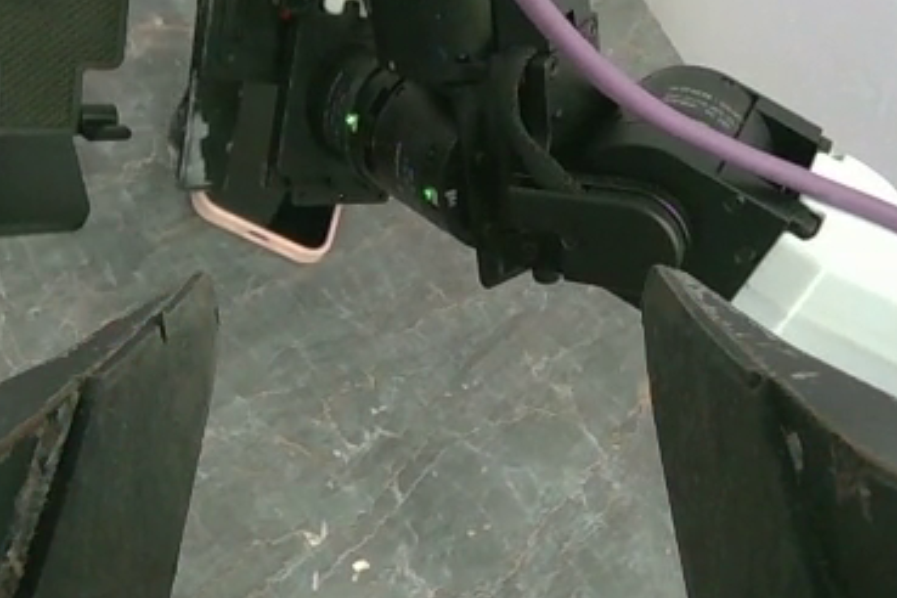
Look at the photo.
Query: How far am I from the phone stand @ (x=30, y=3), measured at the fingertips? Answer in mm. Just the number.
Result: 280
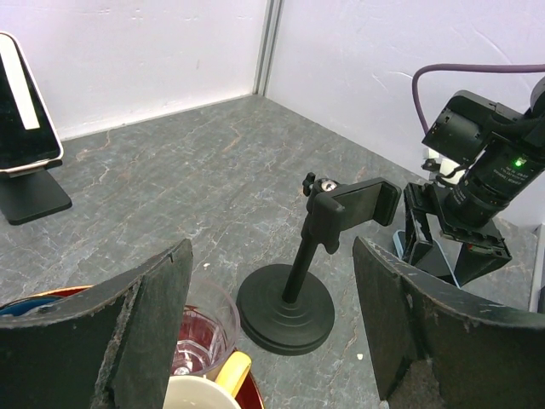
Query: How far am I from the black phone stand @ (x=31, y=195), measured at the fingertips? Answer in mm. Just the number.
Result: 425
